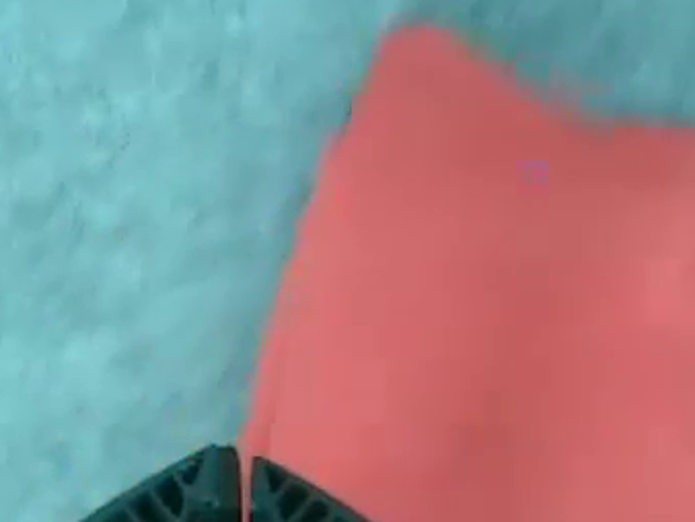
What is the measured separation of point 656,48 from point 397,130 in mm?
79

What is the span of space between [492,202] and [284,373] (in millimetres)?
75

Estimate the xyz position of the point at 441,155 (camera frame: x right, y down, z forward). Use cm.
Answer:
(2.6, -3.0, 26.4)

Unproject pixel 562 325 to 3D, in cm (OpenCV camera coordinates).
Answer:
(5.9, 1.8, 25.7)

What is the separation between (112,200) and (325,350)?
7.3 cm

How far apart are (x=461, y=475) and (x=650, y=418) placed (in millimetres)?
54

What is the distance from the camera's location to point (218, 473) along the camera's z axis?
0.125 metres

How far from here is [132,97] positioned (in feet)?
0.847

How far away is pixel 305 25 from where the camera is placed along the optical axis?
0.866 ft

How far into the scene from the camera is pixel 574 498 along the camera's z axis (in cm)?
25.6

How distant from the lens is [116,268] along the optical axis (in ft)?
0.842

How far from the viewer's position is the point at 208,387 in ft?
0.854

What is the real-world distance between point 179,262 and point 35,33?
7.3 cm

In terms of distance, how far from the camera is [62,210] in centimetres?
25.5

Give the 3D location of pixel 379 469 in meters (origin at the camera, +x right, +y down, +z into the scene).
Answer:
(0.009, 0.059, 0.258)

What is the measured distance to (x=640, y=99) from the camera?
0.275 meters

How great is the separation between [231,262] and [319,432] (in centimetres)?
5.4

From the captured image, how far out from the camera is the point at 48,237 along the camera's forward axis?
0.255 meters
